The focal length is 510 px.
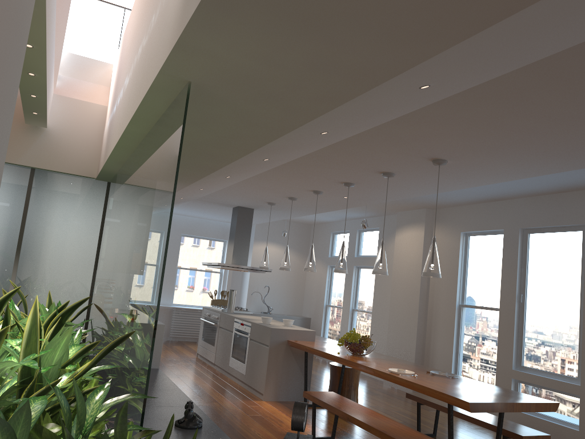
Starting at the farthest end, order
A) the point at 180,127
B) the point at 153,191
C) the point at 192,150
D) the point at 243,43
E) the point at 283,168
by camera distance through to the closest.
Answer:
the point at 283,168 → the point at 192,150 → the point at 153,191 → the point at 180,127 → the point at 243,43

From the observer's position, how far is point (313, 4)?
1.68 m

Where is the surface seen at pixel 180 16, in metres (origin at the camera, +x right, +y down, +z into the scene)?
(-0.46, -0.83, 2.07)

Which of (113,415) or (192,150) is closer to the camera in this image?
(113,415)

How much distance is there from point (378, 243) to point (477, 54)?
22.5 feet

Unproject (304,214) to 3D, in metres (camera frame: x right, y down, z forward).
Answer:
(0.19, -0.08, 8.36)

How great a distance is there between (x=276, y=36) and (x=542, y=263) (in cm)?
510

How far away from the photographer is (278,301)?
1069 centimetres

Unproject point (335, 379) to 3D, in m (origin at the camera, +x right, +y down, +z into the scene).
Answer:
(0.51, 1.94, 6.13)

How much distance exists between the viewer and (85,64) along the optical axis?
18.9 feet

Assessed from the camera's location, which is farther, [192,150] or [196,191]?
[196,191]

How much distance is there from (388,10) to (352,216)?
7665mm

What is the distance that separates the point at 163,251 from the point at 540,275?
498cm

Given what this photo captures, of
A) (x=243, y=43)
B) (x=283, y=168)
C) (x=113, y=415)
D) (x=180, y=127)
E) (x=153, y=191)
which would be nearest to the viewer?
(x=243, y=43)

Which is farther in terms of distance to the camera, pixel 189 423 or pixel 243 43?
pixel 189 423

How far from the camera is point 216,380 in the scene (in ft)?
21.9

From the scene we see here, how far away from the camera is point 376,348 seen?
329 inches

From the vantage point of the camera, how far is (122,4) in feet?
23.5

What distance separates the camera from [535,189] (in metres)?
5.70

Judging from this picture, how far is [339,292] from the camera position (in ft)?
32.5

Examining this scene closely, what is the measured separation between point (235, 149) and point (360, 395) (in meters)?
4.40

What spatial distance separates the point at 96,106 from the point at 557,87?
465cm

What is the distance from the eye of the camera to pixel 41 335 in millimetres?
3649
